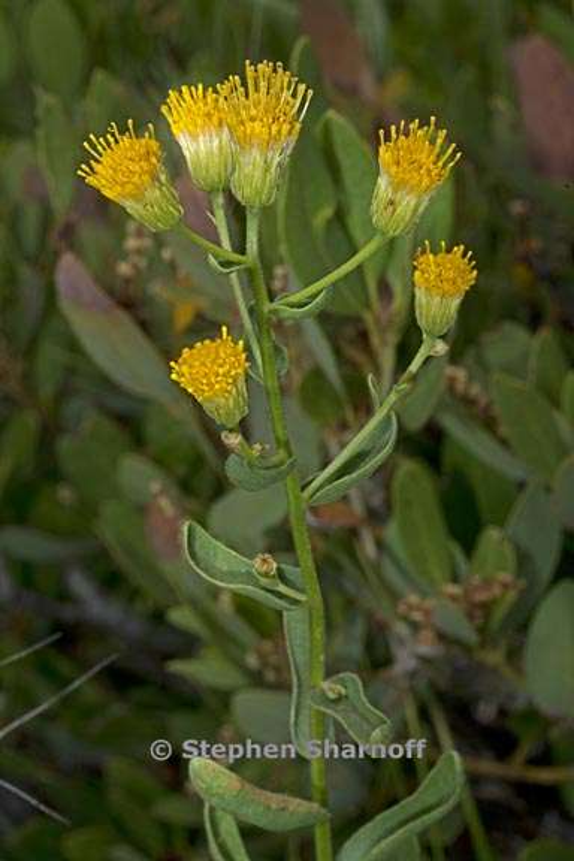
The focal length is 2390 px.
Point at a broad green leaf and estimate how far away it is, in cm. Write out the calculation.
Position in the image: (120, 346)
Edges: (57, 265), (215, 461)
Apparent span = sqrt((215 - 57)**2 + (461 - 265)**2) = 252 px
Physical span ~ 4.1 cm
Depth = focal length * physical span / apparent span = 2390 * 4.1 / 252 = 38.9 cm
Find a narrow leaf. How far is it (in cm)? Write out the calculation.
Position in the image: (251, 800)
Edges: (190, 775), (323, 821)
Apparent span = sqrt((323 - 190)**2 + (821 - 775)**2) = 141 px
Physical span ~ 1.7 cm
Depth = focal length * physical span / apparent span = 2390 * 1.7 / 141 = 28.8 cm
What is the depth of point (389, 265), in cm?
37.0
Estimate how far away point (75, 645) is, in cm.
45.6
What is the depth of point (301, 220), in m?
0.353
